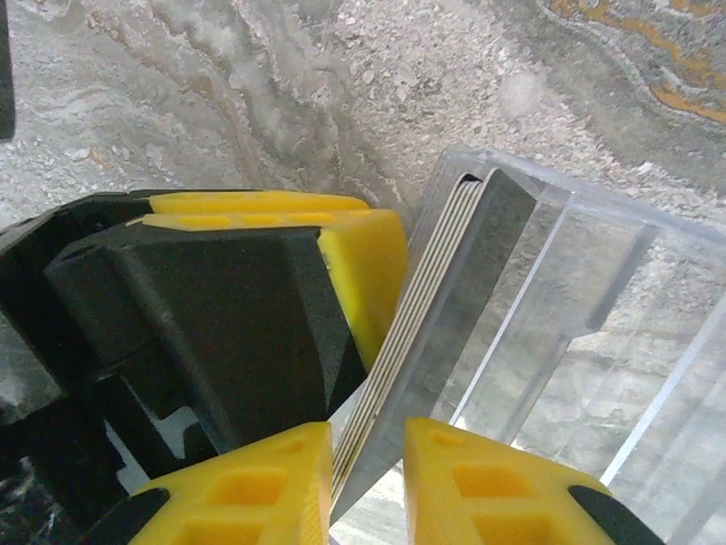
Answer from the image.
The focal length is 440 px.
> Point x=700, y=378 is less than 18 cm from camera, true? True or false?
True.
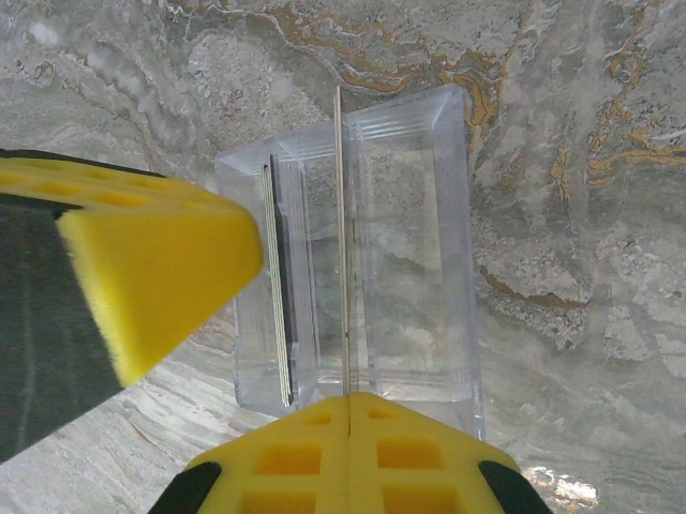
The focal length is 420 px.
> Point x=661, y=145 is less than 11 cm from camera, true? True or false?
False.
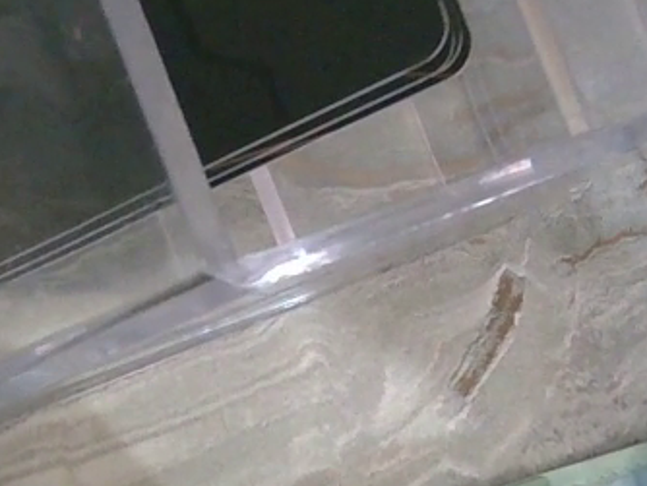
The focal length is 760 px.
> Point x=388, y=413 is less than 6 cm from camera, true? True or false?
False.
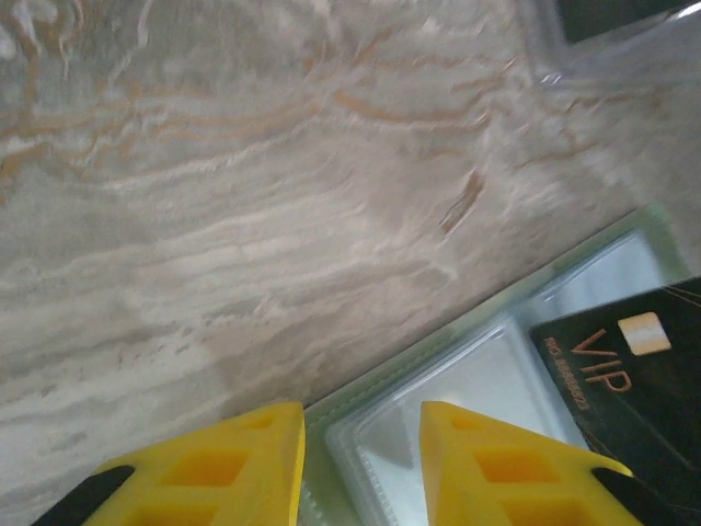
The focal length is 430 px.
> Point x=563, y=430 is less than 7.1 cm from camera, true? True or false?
False.
